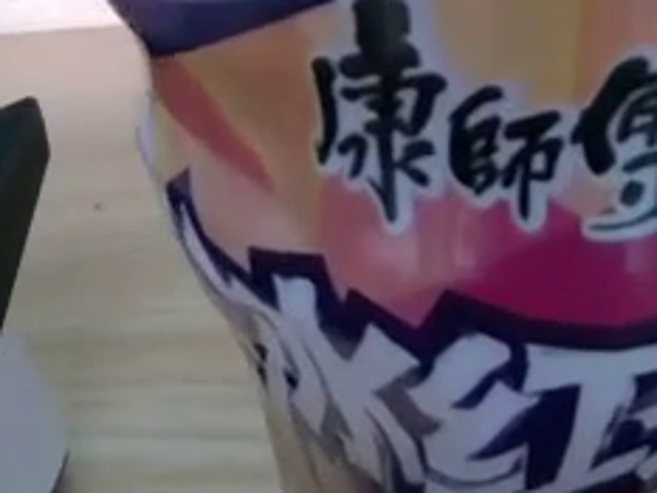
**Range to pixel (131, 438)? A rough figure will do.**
Around 23 centimeters

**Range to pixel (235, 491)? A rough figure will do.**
Around 22 centimeters

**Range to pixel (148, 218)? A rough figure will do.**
Around 31 centimeters

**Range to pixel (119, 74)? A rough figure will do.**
Around 40 centimeters

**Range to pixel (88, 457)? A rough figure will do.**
Around 23 centimeters

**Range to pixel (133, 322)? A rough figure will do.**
Around 27 centimeters

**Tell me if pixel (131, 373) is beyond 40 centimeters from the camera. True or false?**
False

